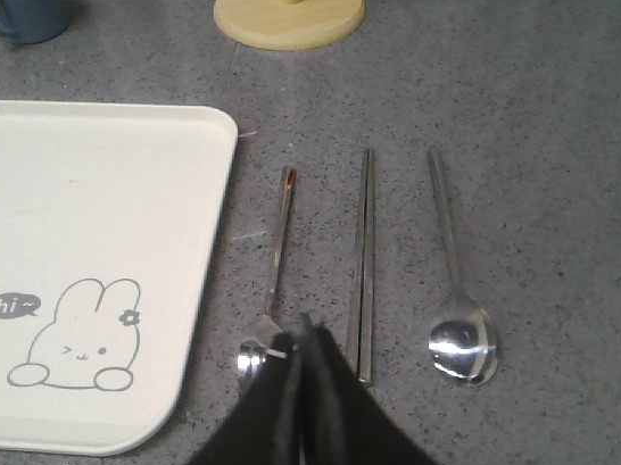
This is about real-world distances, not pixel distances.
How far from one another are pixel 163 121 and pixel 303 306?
20.2 cm

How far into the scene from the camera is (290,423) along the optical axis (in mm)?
81

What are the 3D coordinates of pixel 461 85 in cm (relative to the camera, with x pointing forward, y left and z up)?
(46.7, -12.5, 12.2)

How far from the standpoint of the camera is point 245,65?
49.2cm

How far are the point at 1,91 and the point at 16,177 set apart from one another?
4.68 inches

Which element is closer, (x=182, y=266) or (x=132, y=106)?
(x=182, y=266)

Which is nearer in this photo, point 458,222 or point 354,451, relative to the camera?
point 354,451

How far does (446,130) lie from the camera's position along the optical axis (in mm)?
430

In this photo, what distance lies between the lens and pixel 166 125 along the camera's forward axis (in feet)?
1.424

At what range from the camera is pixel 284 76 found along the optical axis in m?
0.479

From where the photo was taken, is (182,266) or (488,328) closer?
(488,328)

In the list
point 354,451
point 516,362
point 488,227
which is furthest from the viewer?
point 488,227

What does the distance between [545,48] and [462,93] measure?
0.106m

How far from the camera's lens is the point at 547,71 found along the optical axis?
0.479 metres

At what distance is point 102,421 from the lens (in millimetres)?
281

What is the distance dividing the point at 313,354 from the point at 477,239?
27.9cm

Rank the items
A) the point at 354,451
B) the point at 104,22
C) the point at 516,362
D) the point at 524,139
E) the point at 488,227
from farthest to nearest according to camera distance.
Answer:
the point at 104,22
the point at 524,139
the point at 488,227
the point at 516,362
the point at 354,451

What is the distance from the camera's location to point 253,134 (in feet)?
1.408

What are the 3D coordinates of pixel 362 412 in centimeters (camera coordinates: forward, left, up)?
(8.3, -0.7, -2.6)

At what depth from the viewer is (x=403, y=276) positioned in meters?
0.340

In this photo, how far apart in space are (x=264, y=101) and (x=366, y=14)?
0.550 feet

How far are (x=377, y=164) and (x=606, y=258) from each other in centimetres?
15.7

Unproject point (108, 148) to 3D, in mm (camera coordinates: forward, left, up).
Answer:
(418, 152, 63)
